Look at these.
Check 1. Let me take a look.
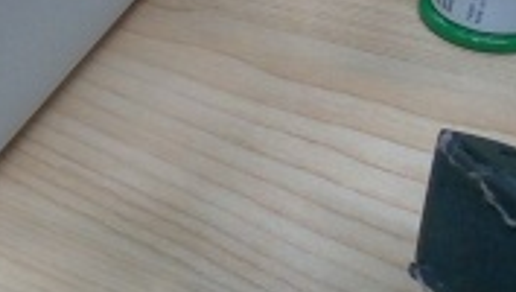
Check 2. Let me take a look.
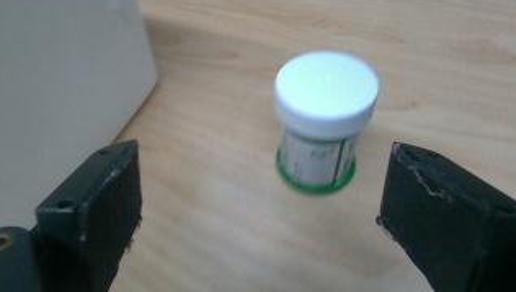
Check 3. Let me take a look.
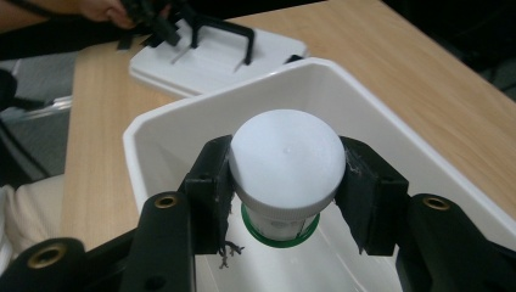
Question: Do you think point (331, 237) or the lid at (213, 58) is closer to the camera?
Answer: When point (331, 237) and the lid at (213, 58) are compared by distance to the camera, the closer is point (331, 237).

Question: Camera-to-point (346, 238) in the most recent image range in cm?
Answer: The range from the camera to point (346, 238) in the most recent image is 26.2 centimetres.

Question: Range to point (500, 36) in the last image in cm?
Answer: From where the picture was taken, point (500, 36) in the last image is about 113.0 centimetres away.

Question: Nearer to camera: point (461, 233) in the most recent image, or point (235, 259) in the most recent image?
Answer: Checking point (461, 233) in the most recent image against point (235, 259) in the most recent image, the one with less depth is point (461, 233) in the most recent image.

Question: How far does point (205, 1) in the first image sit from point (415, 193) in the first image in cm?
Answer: Point (415, 193) in the first image and point (205, 1) in the first image sit about 9.6 centimetres from each other.

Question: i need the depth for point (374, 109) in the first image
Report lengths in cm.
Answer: The camera is separated from point (374, 109) in the first image by 17.6 centimetres.

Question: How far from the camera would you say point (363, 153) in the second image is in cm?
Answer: The z-distance from the camera to point (363, 153) in the second image is 18.9 centimetres.

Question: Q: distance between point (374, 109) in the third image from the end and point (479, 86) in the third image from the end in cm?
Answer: The Euclidean distance from point (374, 109) in the third image from the end to point (479, 86) in the third image from the end measures 2.9 centimetres.

